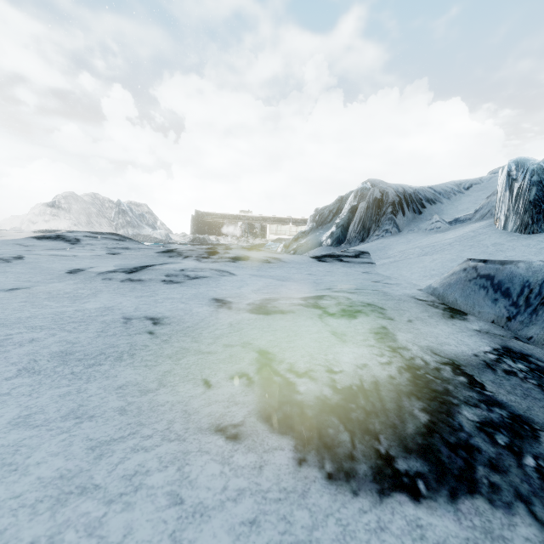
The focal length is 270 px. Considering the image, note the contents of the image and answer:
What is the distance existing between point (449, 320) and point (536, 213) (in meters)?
4.45

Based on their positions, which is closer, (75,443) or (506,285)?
(75,443)

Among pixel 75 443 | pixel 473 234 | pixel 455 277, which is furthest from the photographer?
pixel 473 234

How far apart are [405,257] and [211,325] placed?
5.68 m

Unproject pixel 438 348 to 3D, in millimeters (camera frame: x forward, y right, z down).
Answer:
(1711, 1045, 484)

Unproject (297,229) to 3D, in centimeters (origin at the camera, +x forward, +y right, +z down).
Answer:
(4828, 460, -747)

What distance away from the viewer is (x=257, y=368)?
132 cm

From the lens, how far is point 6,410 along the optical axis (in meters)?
1.01

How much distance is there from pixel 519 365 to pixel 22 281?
4.84 meters

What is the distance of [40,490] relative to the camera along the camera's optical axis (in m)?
0.72

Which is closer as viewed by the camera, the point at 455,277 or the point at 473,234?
the point at 455,277

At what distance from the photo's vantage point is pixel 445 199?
11719 mm

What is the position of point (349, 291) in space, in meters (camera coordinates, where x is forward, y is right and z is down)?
(3.02, 0.86, 0.22)

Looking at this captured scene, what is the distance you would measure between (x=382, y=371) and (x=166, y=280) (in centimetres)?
281

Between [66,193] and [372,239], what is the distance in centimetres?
3523

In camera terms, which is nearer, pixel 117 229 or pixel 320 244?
pixel 320 244

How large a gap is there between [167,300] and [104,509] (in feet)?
6.55

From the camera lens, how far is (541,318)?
2.22 meters

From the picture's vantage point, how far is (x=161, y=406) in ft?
3.48

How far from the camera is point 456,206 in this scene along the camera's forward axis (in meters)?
10.9

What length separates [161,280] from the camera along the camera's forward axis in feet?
11.2

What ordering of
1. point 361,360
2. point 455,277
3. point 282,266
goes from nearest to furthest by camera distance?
point 361,360
point 455,277
point 282,266

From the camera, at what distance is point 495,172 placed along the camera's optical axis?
20984 millimetres
